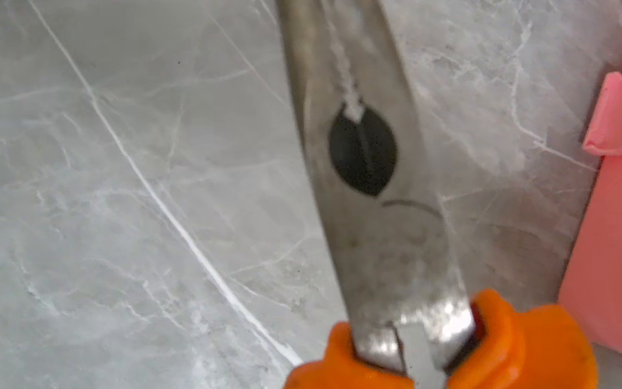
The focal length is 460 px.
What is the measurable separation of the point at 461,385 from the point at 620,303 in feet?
0.693

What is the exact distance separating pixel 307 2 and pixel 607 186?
27.7 centimetres

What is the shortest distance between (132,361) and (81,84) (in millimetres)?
125

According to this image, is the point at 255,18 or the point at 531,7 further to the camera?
the point at 531,7

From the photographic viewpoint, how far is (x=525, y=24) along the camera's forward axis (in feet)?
0.912

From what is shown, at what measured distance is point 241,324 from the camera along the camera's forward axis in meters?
0.240

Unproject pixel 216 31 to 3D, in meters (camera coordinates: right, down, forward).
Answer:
(-0.045, -0.074, 0.245)

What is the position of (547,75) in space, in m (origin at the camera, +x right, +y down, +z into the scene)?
(0.148, -0.068, 0.279)

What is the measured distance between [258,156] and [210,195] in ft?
0.099

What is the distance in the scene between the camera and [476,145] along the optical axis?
0.269 meters

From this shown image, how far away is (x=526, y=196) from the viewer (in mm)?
274

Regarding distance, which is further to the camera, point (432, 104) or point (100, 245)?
point (432, 104)

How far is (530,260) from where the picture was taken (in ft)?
0.895

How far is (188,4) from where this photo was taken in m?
0.243

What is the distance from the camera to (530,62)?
278mm

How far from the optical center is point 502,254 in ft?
0.884

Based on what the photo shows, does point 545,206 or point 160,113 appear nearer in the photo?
point 160,113
